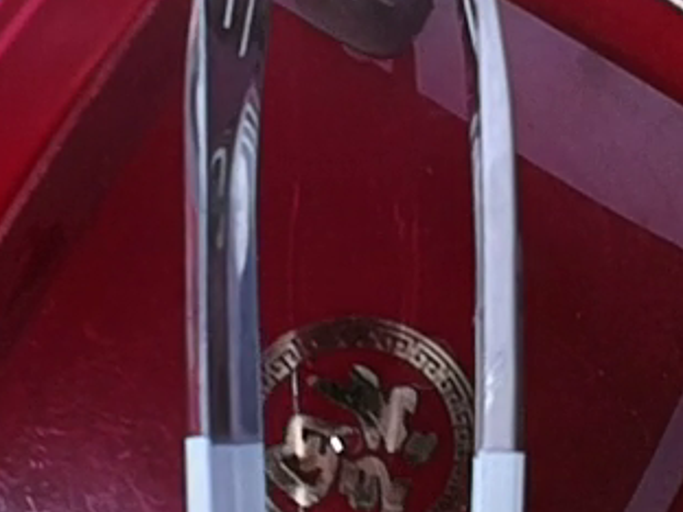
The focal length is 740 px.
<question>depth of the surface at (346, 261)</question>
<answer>16.2 cm</answer>
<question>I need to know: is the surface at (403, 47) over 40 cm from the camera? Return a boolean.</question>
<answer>False</answer>
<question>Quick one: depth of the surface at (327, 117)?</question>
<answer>16.6 cm</answer>
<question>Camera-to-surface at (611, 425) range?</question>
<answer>15.7 cm</answer>
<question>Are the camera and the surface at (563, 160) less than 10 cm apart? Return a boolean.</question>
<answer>False</answer>
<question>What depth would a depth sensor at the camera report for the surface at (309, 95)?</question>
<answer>16.7 cm</answer>
